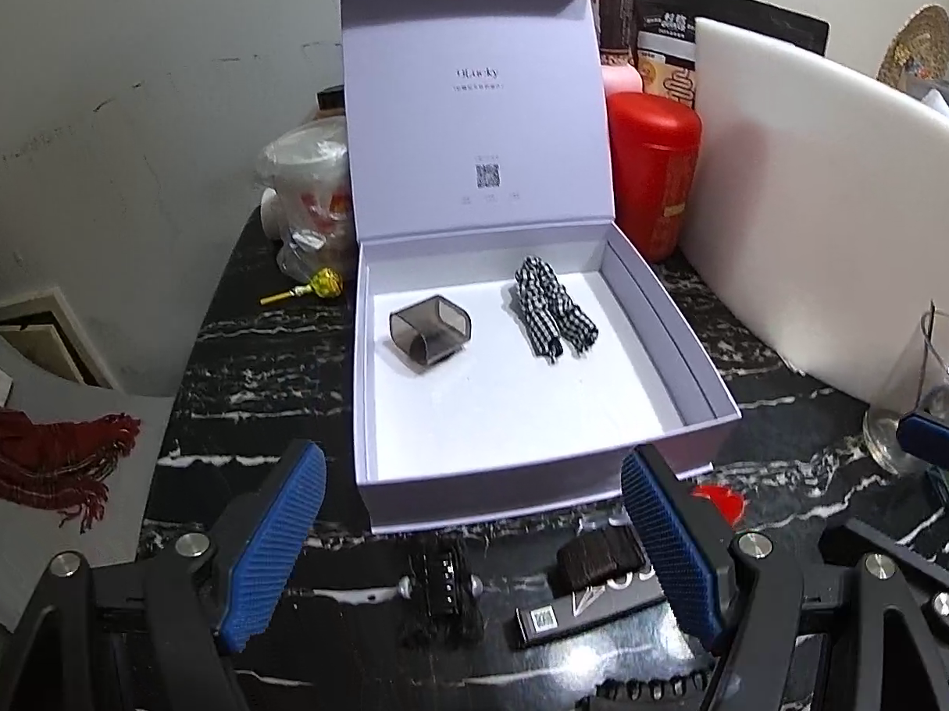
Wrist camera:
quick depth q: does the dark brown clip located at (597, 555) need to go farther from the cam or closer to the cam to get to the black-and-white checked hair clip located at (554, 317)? farther
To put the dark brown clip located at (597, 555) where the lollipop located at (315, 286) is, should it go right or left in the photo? left
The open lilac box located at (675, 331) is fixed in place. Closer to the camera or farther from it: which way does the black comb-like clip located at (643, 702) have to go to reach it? farther
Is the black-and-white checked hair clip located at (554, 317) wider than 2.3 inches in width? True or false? false
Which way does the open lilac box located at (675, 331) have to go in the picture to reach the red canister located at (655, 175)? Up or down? up
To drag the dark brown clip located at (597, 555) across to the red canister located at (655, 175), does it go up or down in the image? up
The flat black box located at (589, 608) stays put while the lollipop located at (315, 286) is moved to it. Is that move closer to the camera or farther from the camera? closer
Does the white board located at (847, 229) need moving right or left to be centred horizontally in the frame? left
